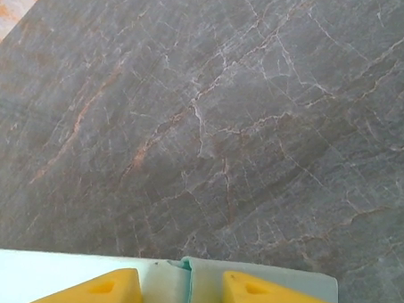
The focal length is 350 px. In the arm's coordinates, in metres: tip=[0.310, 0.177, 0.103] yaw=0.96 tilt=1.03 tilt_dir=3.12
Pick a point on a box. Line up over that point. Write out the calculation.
Box: pixel (36, 271)
Going straight down, the gripper lands at: (183, 287)
Offset right in the picture ≈ -0.070 m
Offset up in the picture ≈ 0.005 m
Picture right, in the arm's axes = (cos(yaw), sin(yaw)) = (cos(0.96), sin(0.96)) = (0.574, 0.819)
Picture up, in the arm's axes = (-sin(yaw), cos(yaw)) = (-0.819, 0.574)
Move = offset right × picture right + offset up × picture up = -0.070 × (0.574, 0.819) + 0.005 × (-0.819, 0.574) = (-0.044, -0.054) m
Goal = tip + move = (0.310, 0.177) + (-0.044, -0.054) = (0.266, 0.123) m
Distance to move = √((-0.044)² + (-0.054)²) = 0.070 m
Lined up already (within 0.02 m)? 0.070 ≥ 0.02, so no
